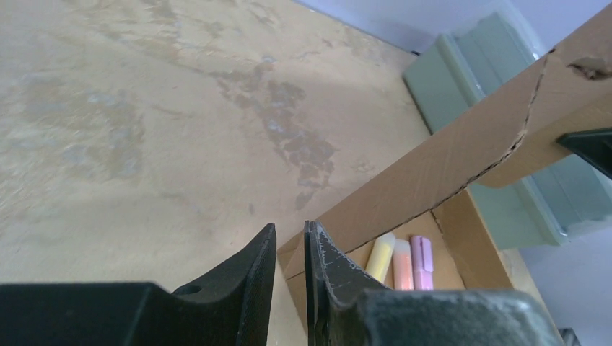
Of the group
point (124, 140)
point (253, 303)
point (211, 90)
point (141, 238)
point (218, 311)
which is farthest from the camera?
point (211, 90)

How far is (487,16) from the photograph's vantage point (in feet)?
1.74

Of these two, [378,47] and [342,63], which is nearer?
[342,63]

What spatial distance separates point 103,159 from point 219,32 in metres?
0.21

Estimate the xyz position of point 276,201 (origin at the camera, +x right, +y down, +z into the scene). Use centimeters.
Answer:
(-3.4, 2.5, 30.7)

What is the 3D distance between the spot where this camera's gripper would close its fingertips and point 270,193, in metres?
0.16

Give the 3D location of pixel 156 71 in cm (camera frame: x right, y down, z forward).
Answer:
(-14.1, -9.6, 28.0)

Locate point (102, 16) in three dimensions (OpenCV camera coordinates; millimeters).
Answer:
(-183, -141, 270)

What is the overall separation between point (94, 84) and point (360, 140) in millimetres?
321

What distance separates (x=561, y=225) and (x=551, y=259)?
0.24m

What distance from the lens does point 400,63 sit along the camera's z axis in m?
0.68

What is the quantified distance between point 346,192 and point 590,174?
384mm

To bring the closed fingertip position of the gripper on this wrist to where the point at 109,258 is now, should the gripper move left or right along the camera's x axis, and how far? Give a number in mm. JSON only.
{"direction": "left", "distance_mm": 124}

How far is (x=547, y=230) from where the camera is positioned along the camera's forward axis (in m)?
0.49

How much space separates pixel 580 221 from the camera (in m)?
0.48

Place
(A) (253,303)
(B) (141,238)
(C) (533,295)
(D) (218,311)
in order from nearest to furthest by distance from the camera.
(D) (218,311) < (A) (253,303) < (B) (141,238) < (C) (533,295)

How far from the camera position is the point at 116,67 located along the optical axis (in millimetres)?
257

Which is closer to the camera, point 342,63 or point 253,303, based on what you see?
point 253,303

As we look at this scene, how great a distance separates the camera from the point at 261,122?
339mm

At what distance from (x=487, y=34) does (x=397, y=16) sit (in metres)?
0.21

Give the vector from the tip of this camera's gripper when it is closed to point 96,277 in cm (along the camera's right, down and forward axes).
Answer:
(-12.6, 4.0, 4.4)

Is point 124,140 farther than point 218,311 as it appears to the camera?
Yes

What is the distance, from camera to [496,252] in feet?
1.20

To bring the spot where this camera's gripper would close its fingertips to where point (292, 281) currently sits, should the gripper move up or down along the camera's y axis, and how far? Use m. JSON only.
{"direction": "down", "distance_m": 0.068}

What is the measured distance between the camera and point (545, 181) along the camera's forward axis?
1.629 feet

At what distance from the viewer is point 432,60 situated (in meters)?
0.59

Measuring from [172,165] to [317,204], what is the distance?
15.6 centimetres
